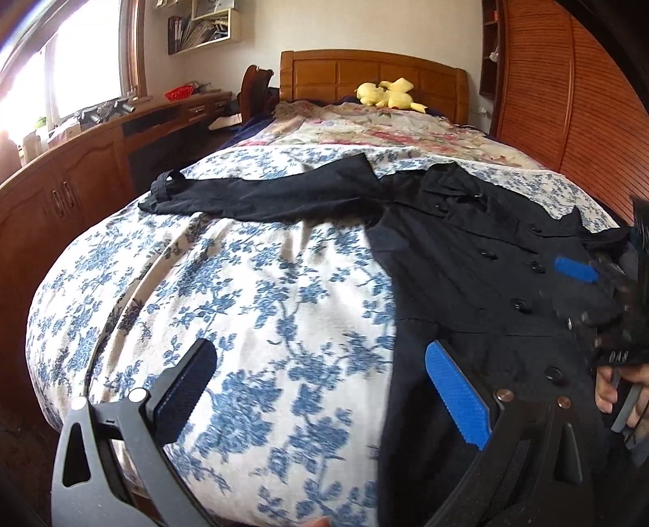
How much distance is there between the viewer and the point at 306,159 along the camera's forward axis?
568 mm

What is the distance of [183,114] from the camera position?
42.35 inches

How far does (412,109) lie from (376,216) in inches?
59.12

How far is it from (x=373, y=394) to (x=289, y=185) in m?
0.334

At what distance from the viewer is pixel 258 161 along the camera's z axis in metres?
0.575

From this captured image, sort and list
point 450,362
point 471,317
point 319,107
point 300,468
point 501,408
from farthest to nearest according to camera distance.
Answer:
point 319,107
point 471,317
point 300,468
point 450,362
point 501,408

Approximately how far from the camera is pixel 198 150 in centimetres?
106.9

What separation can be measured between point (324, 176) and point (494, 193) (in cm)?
38.1

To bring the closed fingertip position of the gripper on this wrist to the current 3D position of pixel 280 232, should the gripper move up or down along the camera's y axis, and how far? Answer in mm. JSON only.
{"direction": "up", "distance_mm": 84}

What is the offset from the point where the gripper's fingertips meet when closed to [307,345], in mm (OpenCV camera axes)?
(-11, 22, 49)

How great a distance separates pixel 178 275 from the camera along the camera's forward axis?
9.69 inches

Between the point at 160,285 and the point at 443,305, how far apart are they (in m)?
0.285

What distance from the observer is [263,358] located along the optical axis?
0.555 feet

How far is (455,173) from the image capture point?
0.505m

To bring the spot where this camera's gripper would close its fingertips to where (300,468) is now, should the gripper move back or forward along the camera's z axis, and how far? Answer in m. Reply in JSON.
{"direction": "back", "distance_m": 0.024}

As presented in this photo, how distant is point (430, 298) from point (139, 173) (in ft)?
4.088

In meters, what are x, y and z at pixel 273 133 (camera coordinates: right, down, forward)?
(-0.195, -0.544, 0.881)

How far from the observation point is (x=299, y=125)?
1023 millimetres

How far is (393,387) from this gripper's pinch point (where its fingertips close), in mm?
57

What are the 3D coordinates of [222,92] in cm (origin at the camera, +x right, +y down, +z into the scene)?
(-75.7, -134.6, 142.4)

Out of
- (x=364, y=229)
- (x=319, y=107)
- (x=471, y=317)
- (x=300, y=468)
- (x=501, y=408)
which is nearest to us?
(x=501, y=408)

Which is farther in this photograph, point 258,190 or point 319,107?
point 319,107

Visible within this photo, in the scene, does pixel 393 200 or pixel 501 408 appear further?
pixel 393 200

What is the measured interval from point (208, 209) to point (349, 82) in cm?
166.5

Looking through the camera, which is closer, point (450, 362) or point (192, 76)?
point (450, 362)

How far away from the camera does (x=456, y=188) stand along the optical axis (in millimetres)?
425

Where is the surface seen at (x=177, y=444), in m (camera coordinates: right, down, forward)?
(-0.095, 0.114, 0.112)
